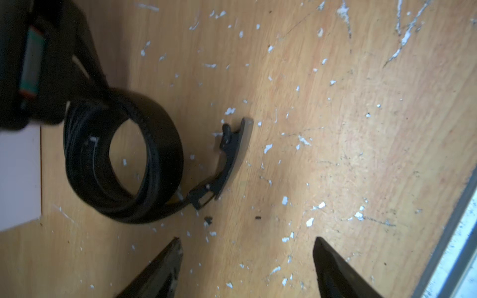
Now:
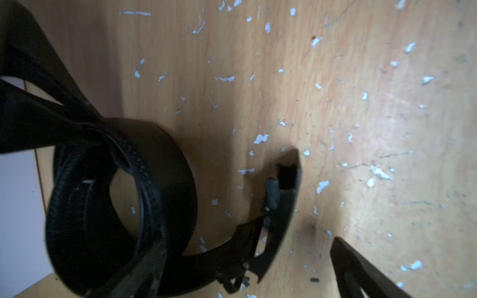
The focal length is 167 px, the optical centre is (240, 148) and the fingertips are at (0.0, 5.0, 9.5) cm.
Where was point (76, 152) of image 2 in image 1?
[86, 112]
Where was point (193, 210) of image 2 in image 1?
[181, 166]
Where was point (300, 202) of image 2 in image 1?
[253, 158]
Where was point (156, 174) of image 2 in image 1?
[154, 133]
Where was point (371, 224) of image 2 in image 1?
[296, 176]
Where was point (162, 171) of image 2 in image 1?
[158, 131]
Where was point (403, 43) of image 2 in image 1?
[321, 57]
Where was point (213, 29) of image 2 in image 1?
[204, 29]
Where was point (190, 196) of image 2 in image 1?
[178, 155]
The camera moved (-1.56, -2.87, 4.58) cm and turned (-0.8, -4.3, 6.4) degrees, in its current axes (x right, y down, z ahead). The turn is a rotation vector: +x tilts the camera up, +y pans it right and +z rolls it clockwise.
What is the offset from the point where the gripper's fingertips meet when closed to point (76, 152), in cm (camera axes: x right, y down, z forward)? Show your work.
In image 1: (86, 112)
Lens distortion: small, but non-square pixels can throw off triangulation
Depth by eye ≈ 11.5 cm
Right of the camera = (x − centre x) × depth / focal length = (76 − 240) × 11.5 / 167 = -11.3 cm
Down from the camera = (y − centre y) × depth / focal length = (152 − 148) × 11.5 / 167 = 0.3 cm
From the fingertips = (right, down, depth) − fingertips = (-11.3, 0.3, 11.5) − (0.0, 5.0, 9.5) = (-11.3, -4.7, 2.0) cm
Would the fingertips close on that exact spot? no
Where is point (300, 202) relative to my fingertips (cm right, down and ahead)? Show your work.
In image 1: (253, 158)
Lens distortion: small
With the camera's turn undone = (253, 158) rotated by (0.8, 4.3, -6.4) degrees = (267, 154)
Parallax in y = 154 − 202 = -48 px
Pixels from centre = 154 − 148 = 6 px
Depth = (focal length × move down − pixels from centre × move ahead) / parallax = (167 × (-2.87) − 6 × 4.58) / (-48) = (-479.29 − 27.48) / (-48) = -506.77 / (-48) = 10.6 cm
Right of the camera ≈ 3.8 cm
Down from the camera ≈ 3.1 cm
From the fingertips = (right, down, depth) − fingertips = (3.8, 3.1, 10.6) − (0.0, 5.0, 9.5) = (3.8, -1.9, 1.1) cm
Would the fingertips close on that exact spot? no
